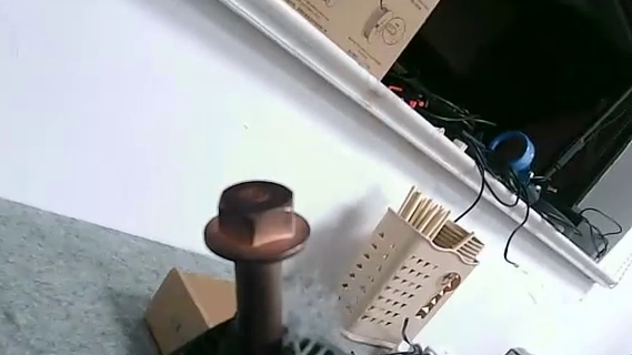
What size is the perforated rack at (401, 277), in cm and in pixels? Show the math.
Physical size ≈ 15.5 cm
Edges: (360, 341), (430, 240)
Size in the image = √((430 - 360)² + (341 - 240)²) = 123 px
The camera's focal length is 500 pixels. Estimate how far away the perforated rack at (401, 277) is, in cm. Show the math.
Depth = focal length × physical size / size in the image = 500 × 15.5 / 123 = 63.0 cm
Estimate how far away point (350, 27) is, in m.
0.575
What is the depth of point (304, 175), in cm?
59.6
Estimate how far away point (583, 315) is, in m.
1.333
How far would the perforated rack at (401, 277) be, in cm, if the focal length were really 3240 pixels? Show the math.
Depth = focal length × physical size / size in the image = 3240 × 15.5 / 123 = 408.3 cm
